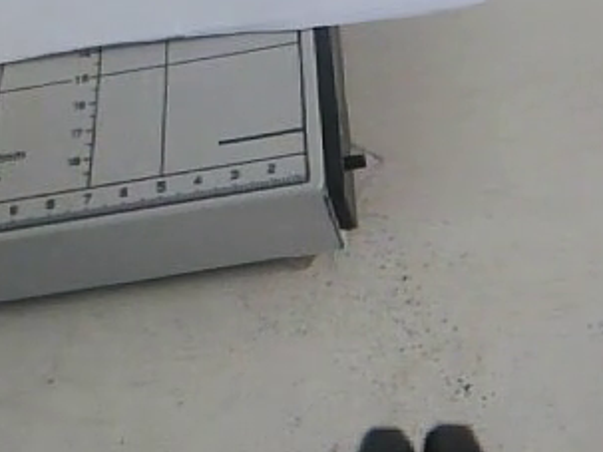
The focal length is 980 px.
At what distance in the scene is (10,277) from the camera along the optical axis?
29.2 centimetres

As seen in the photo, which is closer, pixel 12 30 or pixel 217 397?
pixel 217 397

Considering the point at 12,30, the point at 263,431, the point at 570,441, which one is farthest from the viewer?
the point at 12,30

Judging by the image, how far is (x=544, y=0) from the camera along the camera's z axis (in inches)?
12.86

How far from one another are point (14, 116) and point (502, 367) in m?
0.158

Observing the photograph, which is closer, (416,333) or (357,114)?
(416,333)

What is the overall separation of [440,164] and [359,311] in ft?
0.181

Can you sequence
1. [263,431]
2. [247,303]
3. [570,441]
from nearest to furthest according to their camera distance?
[570,441] → [263,431] → [247,303]

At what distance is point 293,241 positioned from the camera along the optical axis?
28.2 cm

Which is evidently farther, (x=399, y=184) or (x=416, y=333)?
(x=399, y=184)

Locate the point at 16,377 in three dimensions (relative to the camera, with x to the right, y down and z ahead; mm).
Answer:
(-81, 44, 296)

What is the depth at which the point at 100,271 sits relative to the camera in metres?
0.291

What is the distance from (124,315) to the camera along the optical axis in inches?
11.76

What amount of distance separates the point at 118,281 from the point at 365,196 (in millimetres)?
77

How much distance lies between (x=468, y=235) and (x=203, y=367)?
0.278ft

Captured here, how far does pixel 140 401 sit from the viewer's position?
28.2 cm

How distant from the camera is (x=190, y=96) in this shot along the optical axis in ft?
0.946

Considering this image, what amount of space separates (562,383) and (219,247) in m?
0.102

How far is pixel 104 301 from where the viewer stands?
30.3 centimetres

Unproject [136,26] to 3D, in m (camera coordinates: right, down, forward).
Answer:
(-0.049, -0.060, 0.307)

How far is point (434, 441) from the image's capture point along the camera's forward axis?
110 mm

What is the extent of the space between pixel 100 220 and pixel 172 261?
1.02 inches

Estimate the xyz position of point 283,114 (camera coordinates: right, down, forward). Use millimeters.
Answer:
(-5, -31, 276)
